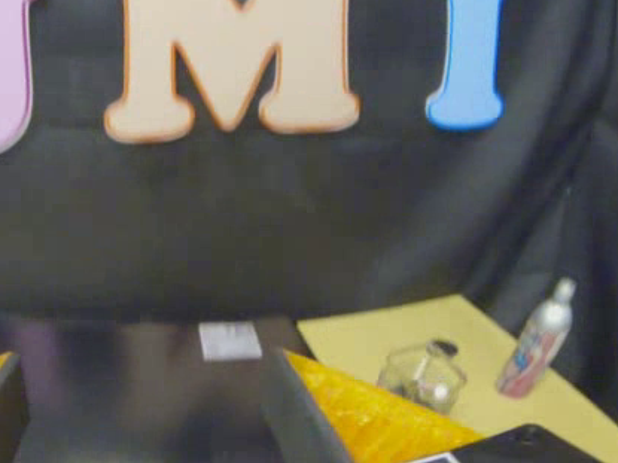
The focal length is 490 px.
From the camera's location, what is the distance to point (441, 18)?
66.2 cm

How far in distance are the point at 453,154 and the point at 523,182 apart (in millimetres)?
200

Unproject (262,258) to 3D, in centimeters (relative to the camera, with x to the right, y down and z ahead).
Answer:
(-6.9, 4.7, 74.1)

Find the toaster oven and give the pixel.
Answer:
(127, 423)

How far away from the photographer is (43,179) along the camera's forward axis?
0.575 metres

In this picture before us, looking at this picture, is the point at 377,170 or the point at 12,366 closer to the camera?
the point at 12,366

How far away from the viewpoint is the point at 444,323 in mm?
791

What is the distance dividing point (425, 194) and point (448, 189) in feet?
0.160

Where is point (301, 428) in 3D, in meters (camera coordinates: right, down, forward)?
(0.002, 0.059, 0.121)

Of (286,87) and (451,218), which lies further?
(451,218)

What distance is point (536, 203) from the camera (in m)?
0.912

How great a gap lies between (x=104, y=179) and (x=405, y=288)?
0.559m

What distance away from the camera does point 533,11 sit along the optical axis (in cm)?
71.5

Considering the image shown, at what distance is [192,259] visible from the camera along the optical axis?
70.3 cm

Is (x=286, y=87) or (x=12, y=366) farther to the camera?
(x=286, y=87)

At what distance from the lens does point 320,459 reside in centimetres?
10.4

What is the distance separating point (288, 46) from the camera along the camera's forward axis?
0.604 metres

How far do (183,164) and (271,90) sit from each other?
0.166m
